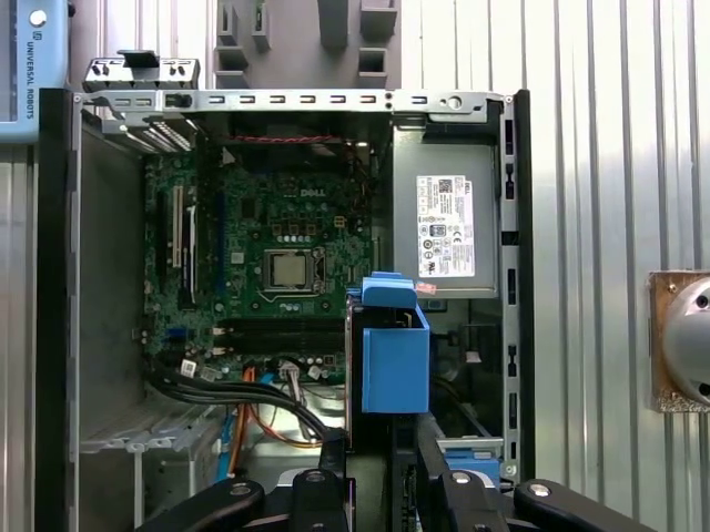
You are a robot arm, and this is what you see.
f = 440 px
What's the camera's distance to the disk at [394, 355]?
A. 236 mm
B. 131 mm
B.
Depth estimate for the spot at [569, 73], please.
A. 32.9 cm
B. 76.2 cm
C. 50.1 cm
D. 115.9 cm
C.
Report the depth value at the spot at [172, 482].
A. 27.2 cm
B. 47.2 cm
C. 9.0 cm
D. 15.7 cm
B.
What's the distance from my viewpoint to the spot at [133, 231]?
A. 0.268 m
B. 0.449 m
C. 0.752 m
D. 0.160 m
B.
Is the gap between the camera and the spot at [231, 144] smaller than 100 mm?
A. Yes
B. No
B.
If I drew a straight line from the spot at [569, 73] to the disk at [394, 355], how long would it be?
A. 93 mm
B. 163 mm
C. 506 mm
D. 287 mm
C.
